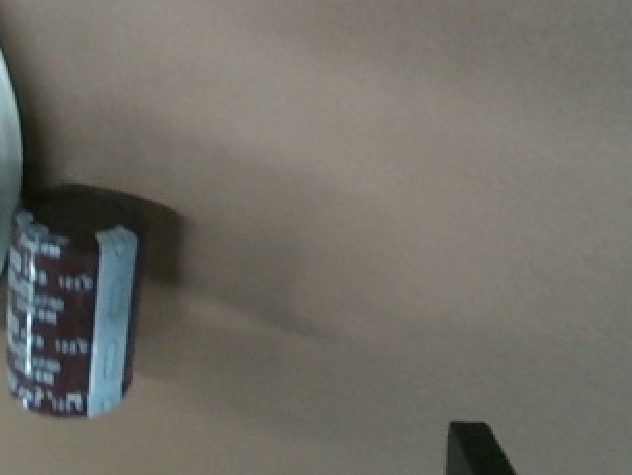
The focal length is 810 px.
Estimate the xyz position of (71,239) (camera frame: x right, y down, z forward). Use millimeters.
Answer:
(-52, 0, 167)

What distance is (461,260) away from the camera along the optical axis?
19.1 centimetres

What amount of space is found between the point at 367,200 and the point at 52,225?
0.070 m

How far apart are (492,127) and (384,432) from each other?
0.286ft

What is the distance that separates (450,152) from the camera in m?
0.179

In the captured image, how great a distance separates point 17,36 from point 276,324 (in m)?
0.093

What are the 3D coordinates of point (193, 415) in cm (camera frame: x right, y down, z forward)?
(-3.3, 4.7, 21.9)

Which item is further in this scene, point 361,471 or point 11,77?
point 361,471

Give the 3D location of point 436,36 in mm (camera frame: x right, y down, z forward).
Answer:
(25, -42, 167)

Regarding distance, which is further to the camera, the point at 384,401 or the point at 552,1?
the point at 384,401

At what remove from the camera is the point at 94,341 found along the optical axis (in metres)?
0.177

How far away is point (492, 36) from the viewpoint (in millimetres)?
167

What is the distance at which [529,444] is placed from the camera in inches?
8.44

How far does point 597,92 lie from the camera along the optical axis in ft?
0.560

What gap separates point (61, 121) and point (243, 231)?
5.0cm

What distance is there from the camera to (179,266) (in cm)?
19.8

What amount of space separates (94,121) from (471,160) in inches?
3.39

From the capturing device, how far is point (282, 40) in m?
0.170

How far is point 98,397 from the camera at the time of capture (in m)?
0.185

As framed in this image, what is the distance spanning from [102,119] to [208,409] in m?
0.084
